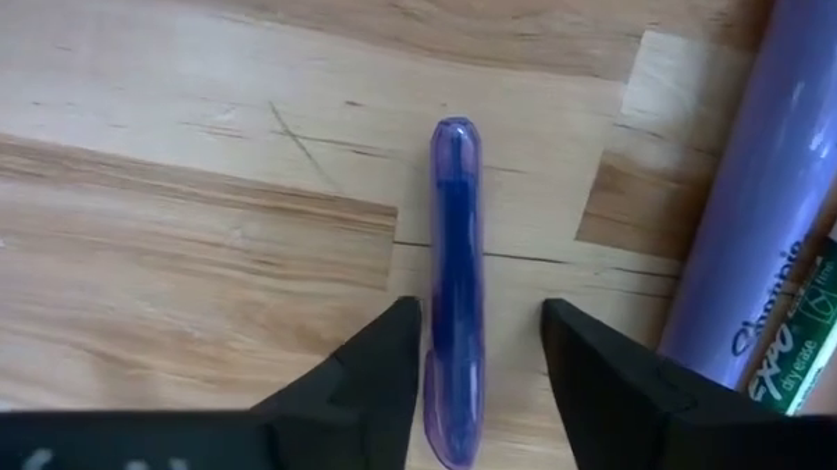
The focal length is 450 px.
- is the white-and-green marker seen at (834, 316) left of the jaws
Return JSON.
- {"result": false}
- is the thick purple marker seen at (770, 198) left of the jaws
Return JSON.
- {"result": false}
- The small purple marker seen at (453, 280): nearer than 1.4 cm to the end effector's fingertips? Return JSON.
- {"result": false}
